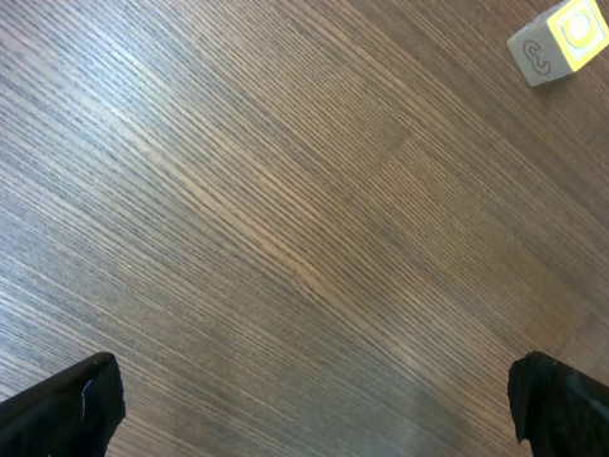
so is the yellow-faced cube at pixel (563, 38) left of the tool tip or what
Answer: Nope.
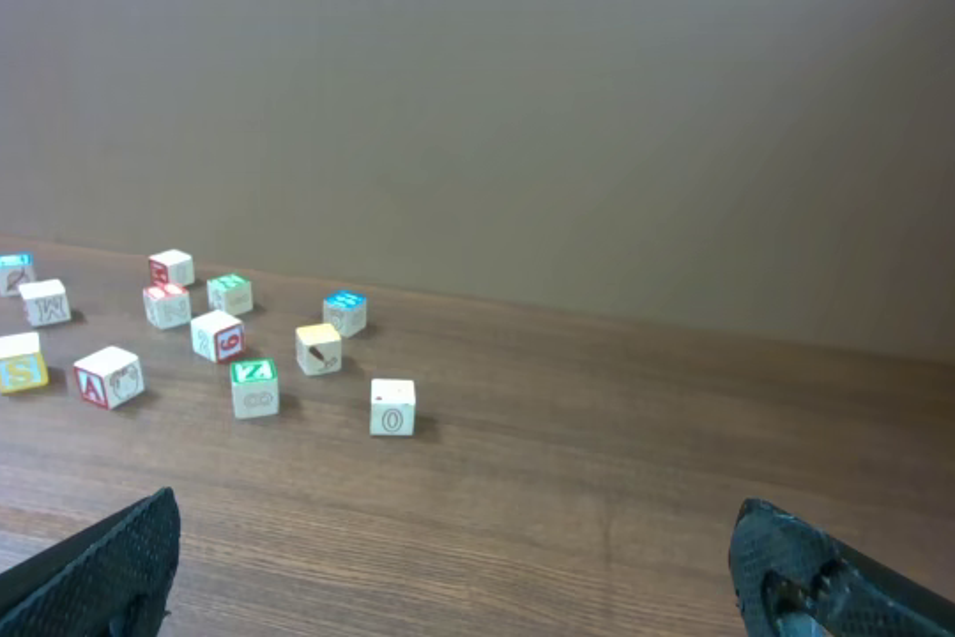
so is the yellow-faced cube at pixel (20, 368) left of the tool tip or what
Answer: Yep.
